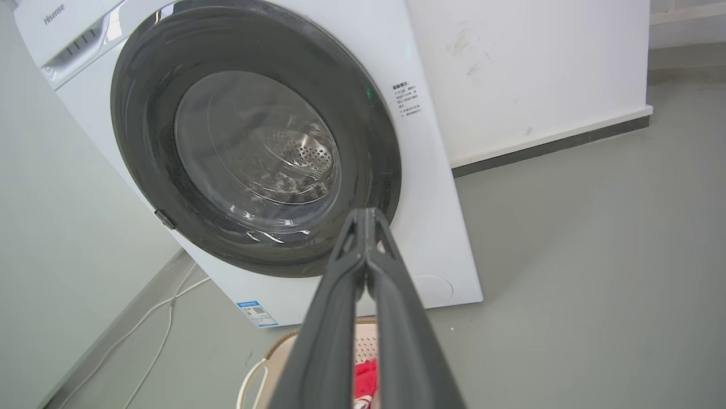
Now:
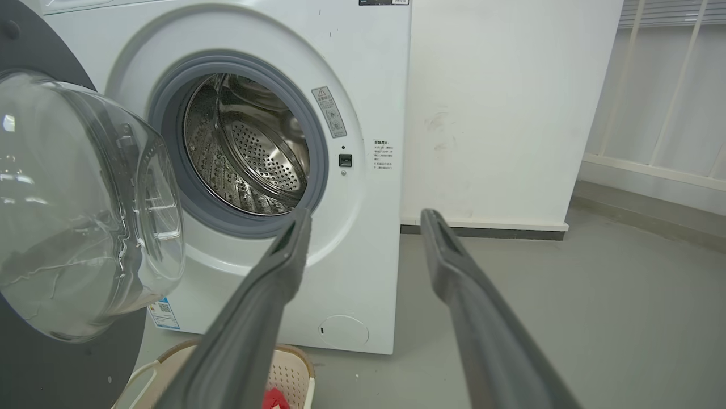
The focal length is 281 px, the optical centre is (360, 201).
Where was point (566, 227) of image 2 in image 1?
[650, 109]
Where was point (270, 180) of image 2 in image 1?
[310, 168]
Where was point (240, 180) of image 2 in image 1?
[284, 176]
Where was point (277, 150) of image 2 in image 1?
[306, 137]
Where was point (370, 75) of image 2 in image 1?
[363, 15]
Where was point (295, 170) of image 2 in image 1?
[327, 149]
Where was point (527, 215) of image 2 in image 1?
[598, 111]
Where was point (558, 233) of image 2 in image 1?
[642, 119]
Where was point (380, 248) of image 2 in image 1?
[437, 200]
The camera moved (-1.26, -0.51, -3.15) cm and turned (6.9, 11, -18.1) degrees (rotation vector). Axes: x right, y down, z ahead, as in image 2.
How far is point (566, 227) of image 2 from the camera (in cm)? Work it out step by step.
In image 1: (650, 109)
Lens distortion: too large to triangulate
Estimated depth ≈ 108.7 cm
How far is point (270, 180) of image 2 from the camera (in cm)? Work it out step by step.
In image 1: (310, 168)
Lens distortion: small
Without the rotation = (310, 168) rotated by (-6.9, -11, 18.1) degrees = (262, 178)
Disparity in x = 262 − 270 = -8 px, too small to triangulate
Estimated depth ≈ 93.0 cm
